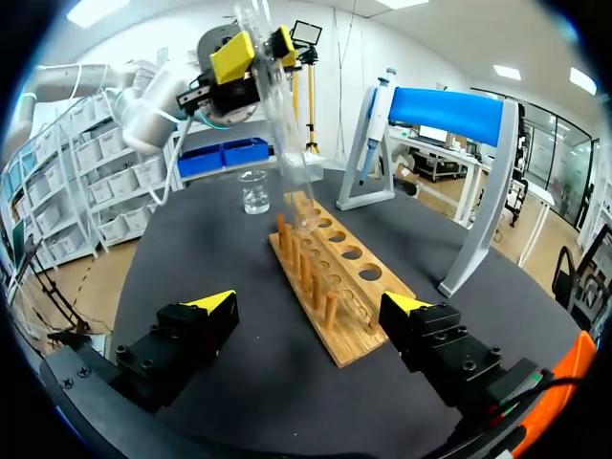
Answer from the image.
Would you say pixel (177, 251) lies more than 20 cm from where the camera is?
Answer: yep
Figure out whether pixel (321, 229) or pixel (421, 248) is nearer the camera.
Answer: Weighing pixel (421, 248) against pixel (321, 229) for camera distance, the nearer is pixel (321, 229).
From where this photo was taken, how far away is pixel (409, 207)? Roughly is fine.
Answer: Looking through the camera, pixel (409, 207) is about 45 cm away.
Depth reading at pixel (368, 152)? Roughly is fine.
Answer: From the viewpoint of this photo, pixel (368, 152) is 34 cm away.
